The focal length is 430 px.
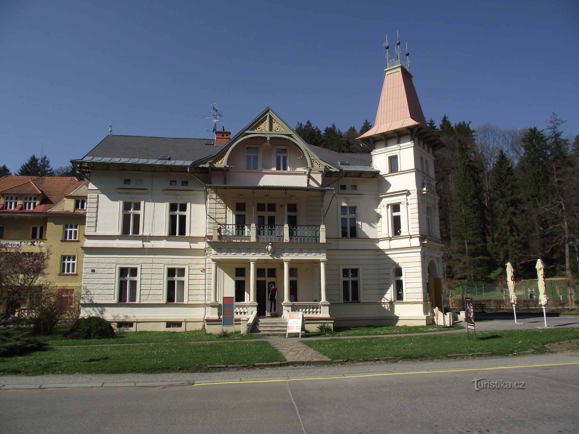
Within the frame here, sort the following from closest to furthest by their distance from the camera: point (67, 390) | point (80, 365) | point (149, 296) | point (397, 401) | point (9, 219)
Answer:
point (397, 401), point (67, 390), point (80, 365), point (149, 296), point (9, 219)

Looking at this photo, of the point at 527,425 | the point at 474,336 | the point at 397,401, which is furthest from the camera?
the point at 474,336

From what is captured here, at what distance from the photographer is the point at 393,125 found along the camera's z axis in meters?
26.7

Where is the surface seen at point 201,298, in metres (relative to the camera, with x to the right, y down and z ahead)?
(-5.00, 4.65, 24.75)

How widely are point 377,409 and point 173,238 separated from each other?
64.2 feet

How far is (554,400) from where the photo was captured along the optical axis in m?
7.71

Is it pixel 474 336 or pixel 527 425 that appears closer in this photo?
pixel 527 425

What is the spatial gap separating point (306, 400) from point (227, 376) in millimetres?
3196

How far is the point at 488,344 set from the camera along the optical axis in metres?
14.6

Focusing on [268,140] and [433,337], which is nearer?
[433,337]

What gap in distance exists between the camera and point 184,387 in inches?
372

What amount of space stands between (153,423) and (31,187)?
1561 inches

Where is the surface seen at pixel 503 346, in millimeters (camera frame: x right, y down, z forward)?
(6919, 4191, 14008)

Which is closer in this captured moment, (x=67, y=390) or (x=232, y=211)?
(x=67, y=390)

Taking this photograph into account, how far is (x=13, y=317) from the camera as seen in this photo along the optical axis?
22703mm

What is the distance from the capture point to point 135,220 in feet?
82.3

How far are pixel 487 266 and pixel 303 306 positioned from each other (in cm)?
3813

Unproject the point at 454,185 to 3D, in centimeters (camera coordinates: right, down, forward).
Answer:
(2208, -420, 5809)

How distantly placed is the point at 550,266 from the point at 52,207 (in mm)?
53913

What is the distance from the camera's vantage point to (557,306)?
1501 inches

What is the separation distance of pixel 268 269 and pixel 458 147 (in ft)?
150

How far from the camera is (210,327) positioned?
21453 mm

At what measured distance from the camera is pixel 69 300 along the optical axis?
27500 mm
